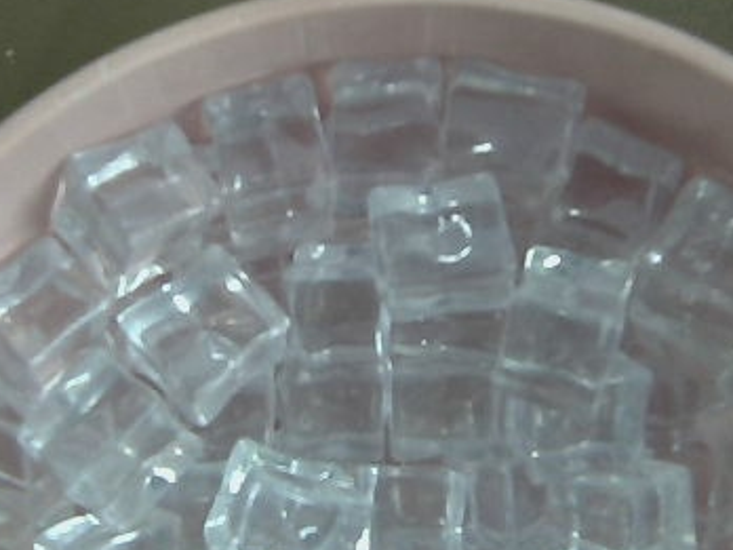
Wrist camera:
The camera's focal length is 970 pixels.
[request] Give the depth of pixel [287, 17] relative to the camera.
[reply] 13.8 cm
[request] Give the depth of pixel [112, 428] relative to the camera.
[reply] 19.6 cm
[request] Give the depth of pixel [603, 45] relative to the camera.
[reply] 14.6 cm
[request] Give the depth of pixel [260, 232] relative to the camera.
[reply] 18.0 cm
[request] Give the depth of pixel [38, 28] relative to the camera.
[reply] 23.2 cm
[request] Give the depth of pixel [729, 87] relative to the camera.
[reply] 14.4 cm
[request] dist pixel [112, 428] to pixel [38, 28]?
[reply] 10.1 cm
